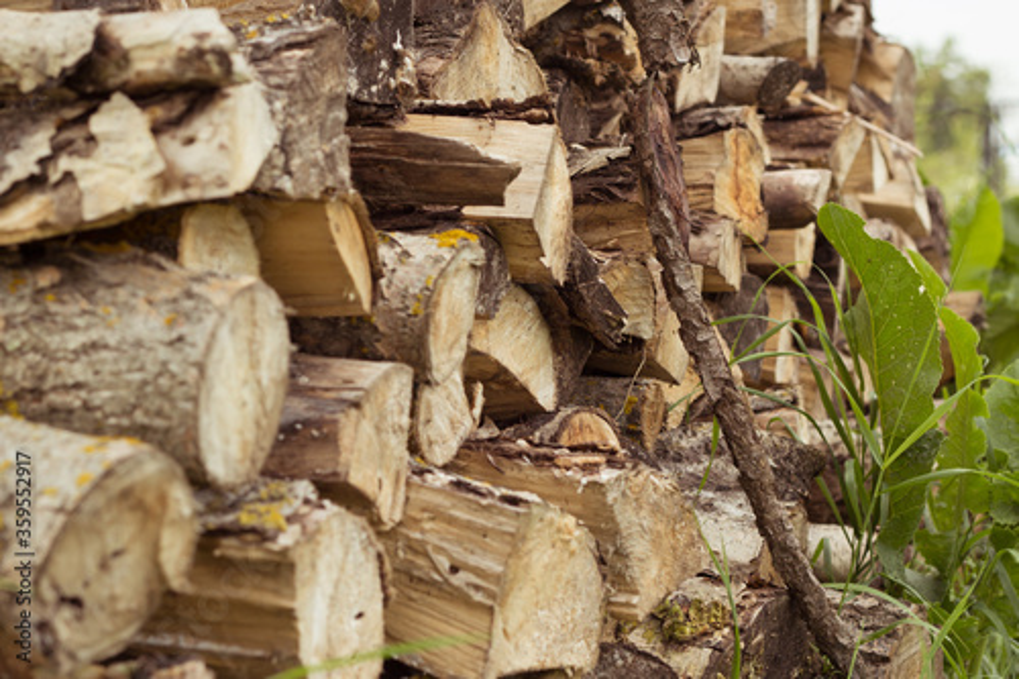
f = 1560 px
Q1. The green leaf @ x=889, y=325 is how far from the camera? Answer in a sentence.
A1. The distance between the lens and the green leaf @ x=889, y=325 is 1.57 m.

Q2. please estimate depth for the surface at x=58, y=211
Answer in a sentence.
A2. In this image, the depth of the surface at x=58, y=211 is roughly 1.06 m.

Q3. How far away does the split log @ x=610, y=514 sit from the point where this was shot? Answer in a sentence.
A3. From the lens, the split log @ x=610, y=514 is about 1.32 m away.

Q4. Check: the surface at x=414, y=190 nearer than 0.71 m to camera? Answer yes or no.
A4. No.

